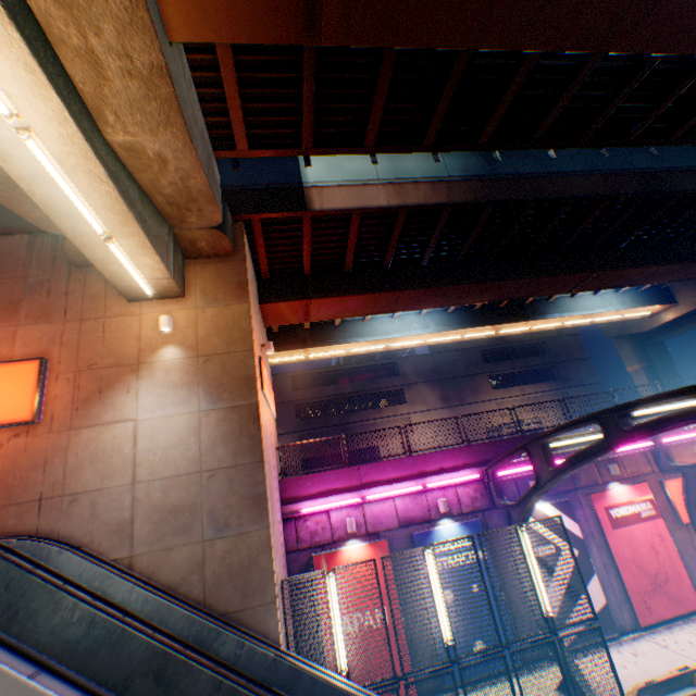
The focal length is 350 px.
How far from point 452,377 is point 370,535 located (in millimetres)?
27374

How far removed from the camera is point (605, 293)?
76.9 feet

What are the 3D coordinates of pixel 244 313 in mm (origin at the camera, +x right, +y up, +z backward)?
(-3026, 998, -10141)

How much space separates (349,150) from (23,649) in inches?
451

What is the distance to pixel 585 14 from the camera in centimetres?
643

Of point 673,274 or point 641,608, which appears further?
point 673,274

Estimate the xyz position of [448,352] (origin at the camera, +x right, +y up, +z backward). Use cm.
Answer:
(1107, -54, -3831)

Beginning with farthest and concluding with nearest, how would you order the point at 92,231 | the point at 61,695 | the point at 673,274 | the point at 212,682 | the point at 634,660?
the point at 673,274 > the point at 634,660 > the point at 92,231 > the point at 212,682 > the point at 61,695

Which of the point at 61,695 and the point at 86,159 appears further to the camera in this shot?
the point at 86,159

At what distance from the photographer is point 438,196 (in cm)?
1284

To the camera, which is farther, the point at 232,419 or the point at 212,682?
the point at 232,419

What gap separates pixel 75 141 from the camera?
18.1ft

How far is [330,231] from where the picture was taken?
13.3 m

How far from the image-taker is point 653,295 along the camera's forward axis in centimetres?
2384

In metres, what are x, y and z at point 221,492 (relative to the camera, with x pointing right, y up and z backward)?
(-3.04, -3.46, -8.36)

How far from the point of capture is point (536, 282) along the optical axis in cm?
1678

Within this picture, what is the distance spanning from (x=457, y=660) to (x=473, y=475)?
6.11 metres

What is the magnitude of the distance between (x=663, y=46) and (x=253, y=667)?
15120mm

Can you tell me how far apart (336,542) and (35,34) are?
44.7ft

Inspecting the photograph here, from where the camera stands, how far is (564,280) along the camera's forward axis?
17.1 meters

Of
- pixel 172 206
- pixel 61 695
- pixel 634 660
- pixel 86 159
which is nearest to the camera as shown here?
pixel 61 695

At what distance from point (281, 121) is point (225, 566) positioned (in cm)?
1100

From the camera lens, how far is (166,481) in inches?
327
